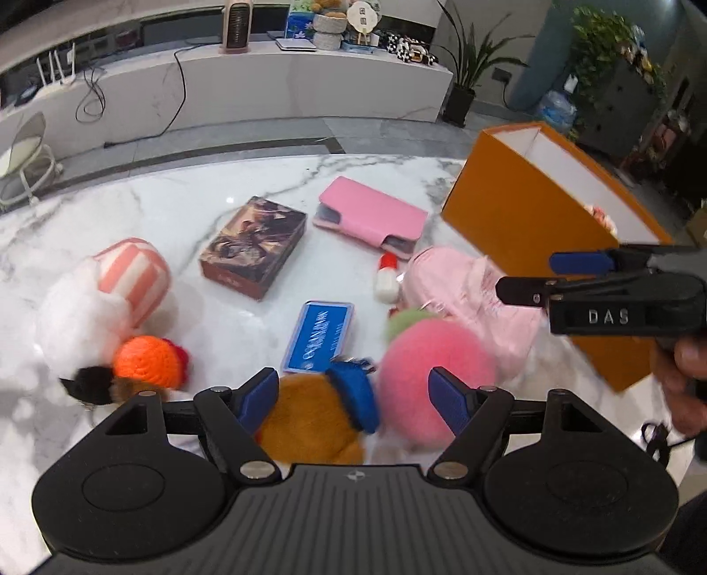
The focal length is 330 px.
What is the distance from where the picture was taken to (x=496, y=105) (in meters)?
1.835

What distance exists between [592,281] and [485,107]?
2.225 metres

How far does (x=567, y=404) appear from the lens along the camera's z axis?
0.261 ft

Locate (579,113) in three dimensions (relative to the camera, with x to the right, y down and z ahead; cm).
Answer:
(161.7, -132.2, 169.5)

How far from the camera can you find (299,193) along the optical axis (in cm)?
33.6

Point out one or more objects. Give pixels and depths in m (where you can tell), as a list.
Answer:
- striped white plush [132, 274]: 0.166 m
- pink fuzzy ball [423, 376]
- orange crochet toy [147, 358]: 0.157 m
- pink wallet [371, 212]: 0.305 m
- blue hat [355, 396]: 0.162 m
- small red-capped bottle [387, 276]: 0.273 m

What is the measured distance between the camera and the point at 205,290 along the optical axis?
24.6 centimetres

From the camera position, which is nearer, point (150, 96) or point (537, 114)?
point (150, 96)

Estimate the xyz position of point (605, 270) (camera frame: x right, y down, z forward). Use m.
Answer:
(0.193, -0.021, 0.201)

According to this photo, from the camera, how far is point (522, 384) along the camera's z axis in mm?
254

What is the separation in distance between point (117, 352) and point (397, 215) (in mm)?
262

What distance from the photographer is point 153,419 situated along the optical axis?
0.236ft

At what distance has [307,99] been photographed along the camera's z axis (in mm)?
1199

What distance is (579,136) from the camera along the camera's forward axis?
1802 mm

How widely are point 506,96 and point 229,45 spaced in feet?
5.899

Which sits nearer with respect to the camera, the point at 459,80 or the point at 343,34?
the point at 343,34

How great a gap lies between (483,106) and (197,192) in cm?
214.7

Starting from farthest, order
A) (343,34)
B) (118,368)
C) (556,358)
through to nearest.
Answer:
1. (343,34)
2. (556,358)
3. (118,368)
